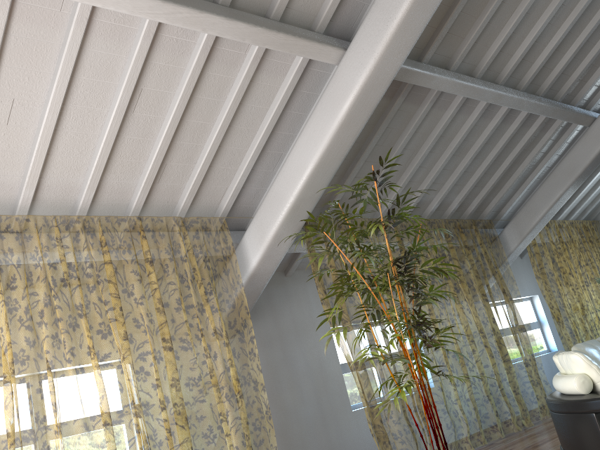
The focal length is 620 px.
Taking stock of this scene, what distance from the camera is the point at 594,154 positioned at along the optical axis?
7.51m

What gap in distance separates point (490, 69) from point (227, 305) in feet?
19.1

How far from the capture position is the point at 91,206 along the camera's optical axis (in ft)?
15.6

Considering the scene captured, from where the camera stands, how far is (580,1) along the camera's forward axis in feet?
20.1

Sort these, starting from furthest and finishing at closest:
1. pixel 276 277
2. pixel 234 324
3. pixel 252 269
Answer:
pixel 234 324 > pixel 276 277 > pixel 252 269

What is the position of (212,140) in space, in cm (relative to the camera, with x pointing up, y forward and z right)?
(66, 483, -68)

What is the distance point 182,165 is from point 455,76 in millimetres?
2609

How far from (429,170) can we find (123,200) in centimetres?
349

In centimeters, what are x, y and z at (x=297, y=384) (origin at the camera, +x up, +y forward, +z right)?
(-163, 638, -2)

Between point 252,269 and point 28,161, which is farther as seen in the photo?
point 252,269

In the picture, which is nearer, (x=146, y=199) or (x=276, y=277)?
(x=146, y=199)

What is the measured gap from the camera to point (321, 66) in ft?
16.3

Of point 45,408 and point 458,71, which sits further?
point 45,408

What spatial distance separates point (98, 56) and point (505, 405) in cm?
859

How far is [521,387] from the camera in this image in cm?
1133

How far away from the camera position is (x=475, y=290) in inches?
457

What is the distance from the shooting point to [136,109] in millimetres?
4348

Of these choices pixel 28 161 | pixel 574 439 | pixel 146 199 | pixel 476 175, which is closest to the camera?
pixel 574 439

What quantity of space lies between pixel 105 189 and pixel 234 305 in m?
5.60

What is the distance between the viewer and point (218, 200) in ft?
17.9

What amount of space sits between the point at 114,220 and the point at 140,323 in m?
1.85

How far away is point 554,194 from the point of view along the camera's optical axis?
789 cm

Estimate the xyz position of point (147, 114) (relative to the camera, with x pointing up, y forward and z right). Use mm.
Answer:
(785, 4419, -1083)
